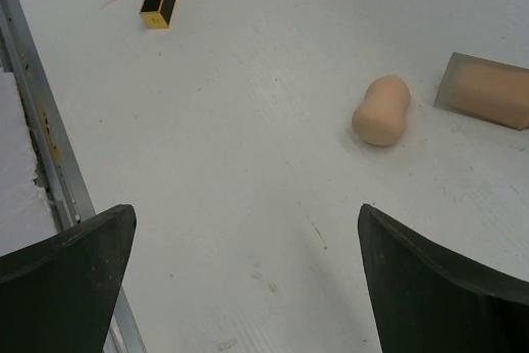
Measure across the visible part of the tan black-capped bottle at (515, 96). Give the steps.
Real size ≈ 4.0 cm
Edges: (509, 125), (521, 68)
Size in pixels = √((521 − 509)² + (125 − 68)²) = 58 px
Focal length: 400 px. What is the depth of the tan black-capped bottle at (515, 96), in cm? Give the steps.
Distance from the camera = focal length × real size ÷ size in pixels = 400 × 4.0 ÷ 58 = 27.6 cm
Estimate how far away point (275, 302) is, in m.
0.29
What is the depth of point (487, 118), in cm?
29.4
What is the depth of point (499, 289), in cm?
7.6
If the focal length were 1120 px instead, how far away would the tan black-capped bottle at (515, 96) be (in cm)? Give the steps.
Distance from the camera = focal length × real size ÷ size in pixels = 1120 × 4.0 ÷ 58 = 77.2 cm
